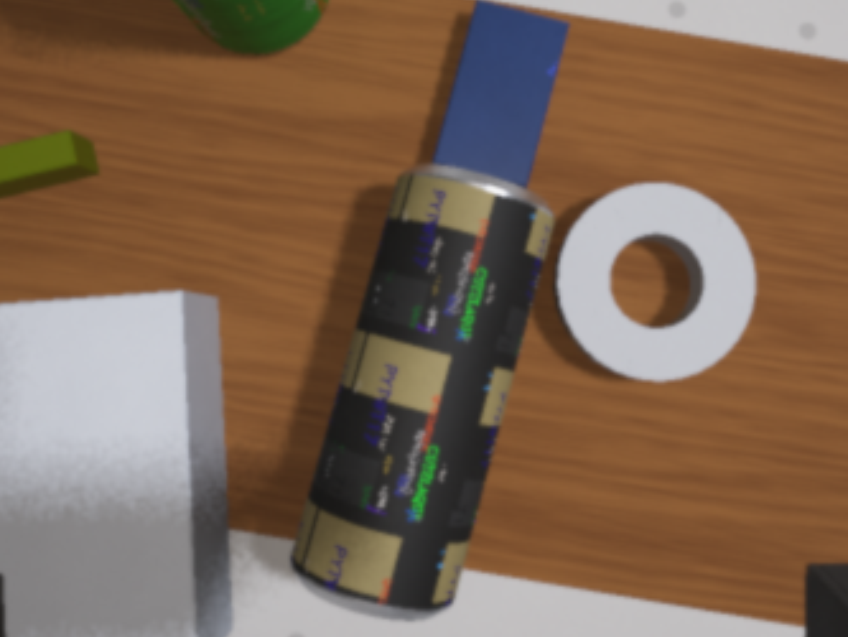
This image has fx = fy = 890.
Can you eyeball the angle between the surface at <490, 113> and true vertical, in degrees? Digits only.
90
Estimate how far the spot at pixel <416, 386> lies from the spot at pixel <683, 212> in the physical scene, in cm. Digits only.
11.0
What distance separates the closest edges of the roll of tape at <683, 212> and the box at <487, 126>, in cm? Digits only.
2.1
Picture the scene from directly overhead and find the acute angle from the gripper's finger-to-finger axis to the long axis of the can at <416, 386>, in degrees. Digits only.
75
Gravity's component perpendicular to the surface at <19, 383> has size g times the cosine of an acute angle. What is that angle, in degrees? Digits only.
0
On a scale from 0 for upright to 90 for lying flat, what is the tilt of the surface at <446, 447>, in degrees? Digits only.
63
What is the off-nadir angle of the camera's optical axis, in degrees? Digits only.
4
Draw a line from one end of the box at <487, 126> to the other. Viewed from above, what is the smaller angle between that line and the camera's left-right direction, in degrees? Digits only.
75
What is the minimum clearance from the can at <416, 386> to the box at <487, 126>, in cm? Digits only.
0.6
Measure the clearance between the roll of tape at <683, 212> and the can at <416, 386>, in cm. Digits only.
0.7
